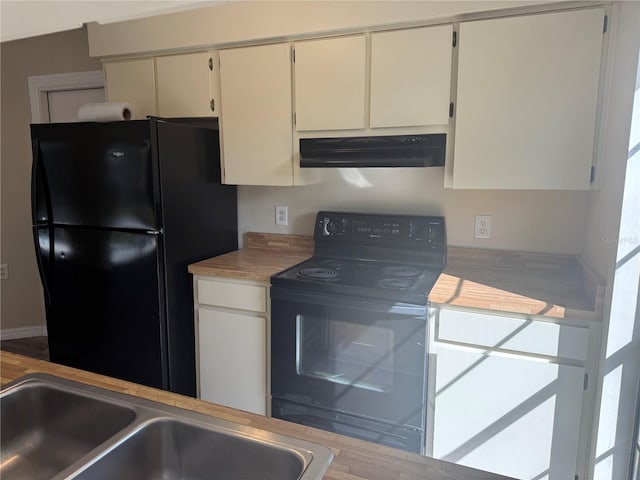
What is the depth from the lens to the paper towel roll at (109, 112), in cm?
234.6
